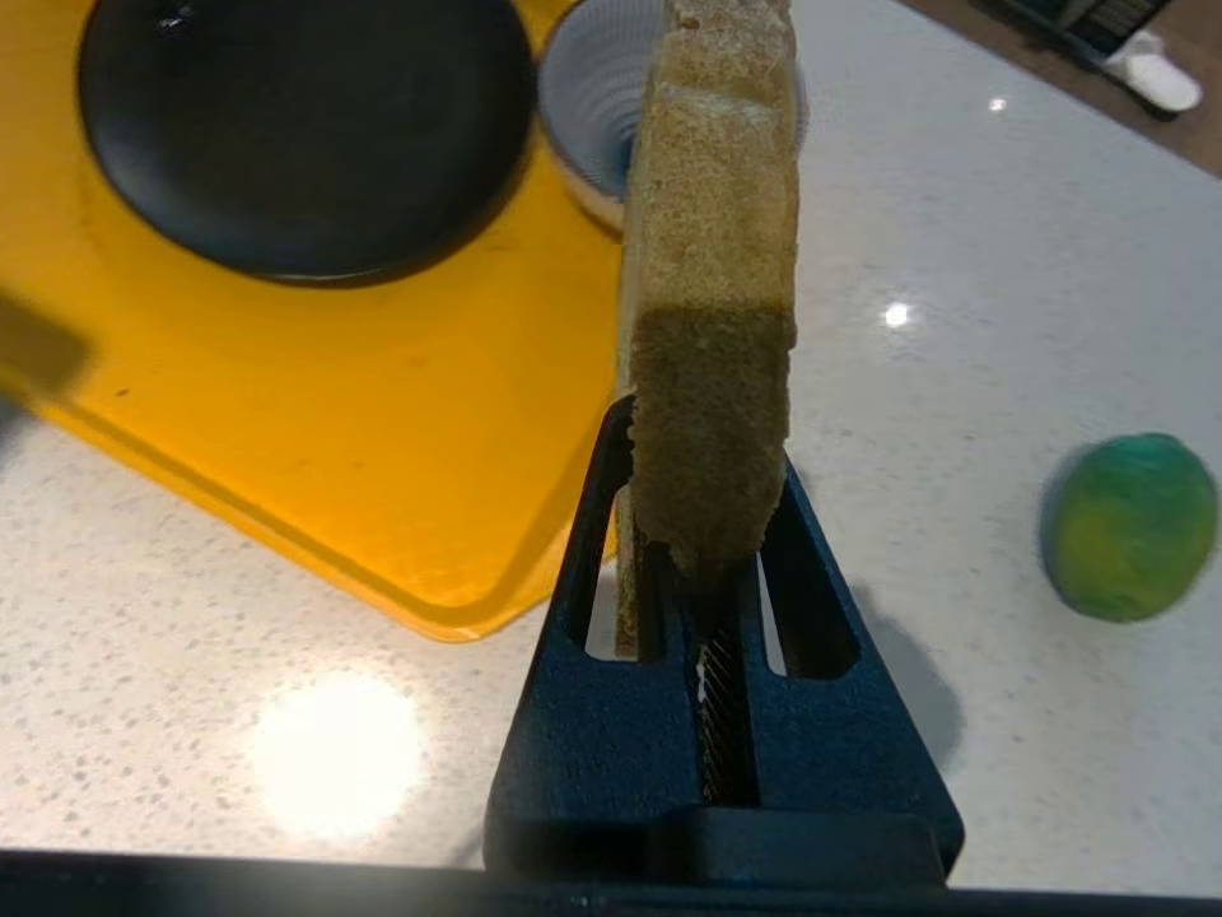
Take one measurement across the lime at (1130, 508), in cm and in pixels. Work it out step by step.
Physical size ≈ 7.9 cm
Edge pixels: (1130, 434), (1130, 622)
Apparent size = 622 - 434 = 188 px
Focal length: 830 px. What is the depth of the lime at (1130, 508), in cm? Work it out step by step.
Distance = focal length × physical size / apparent size = 830 × 7.9 / 188 = 34.9 cm
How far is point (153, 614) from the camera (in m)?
0.335
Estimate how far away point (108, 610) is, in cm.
33.3
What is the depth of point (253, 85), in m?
0.375
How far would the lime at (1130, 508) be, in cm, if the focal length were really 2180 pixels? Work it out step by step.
Distance = focal length × physical size / apparent size = 2180 × 7.9 / 188 = 91.6 cm
